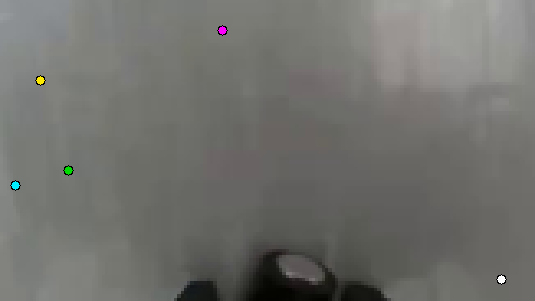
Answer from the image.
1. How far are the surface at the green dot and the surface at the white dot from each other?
Around 0.074 meters
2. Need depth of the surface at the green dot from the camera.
Around 0.086 meters
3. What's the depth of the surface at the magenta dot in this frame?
Around 0.080 meters
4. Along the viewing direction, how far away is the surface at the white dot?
Around 0.095 meters
